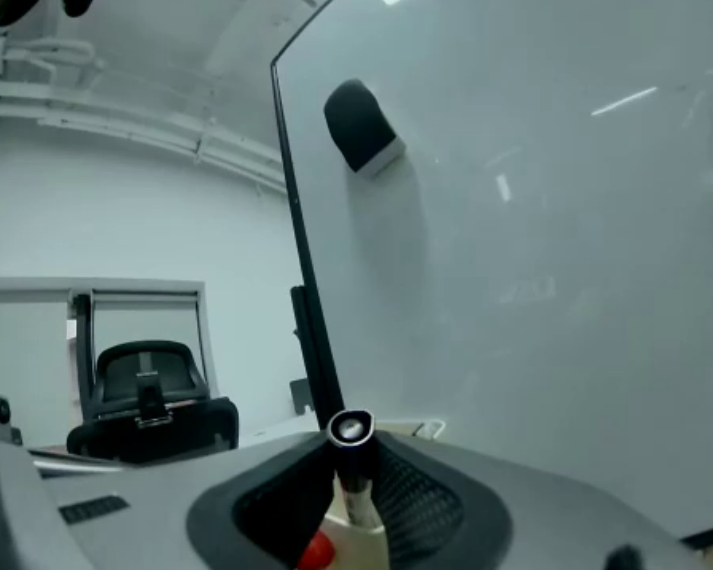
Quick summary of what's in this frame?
A wrist or gripper camera looks up at a large glossy white board with a dark block-shaped item on it, with a black office chair in a white room to the left.
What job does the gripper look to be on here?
Possibly working at a whiteboard
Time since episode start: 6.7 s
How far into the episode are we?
We're 6.7 s into the episode.
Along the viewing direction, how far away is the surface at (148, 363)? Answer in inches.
20.2 inches
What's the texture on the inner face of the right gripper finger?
It has a dark, fine mesh-like or ridged texture.
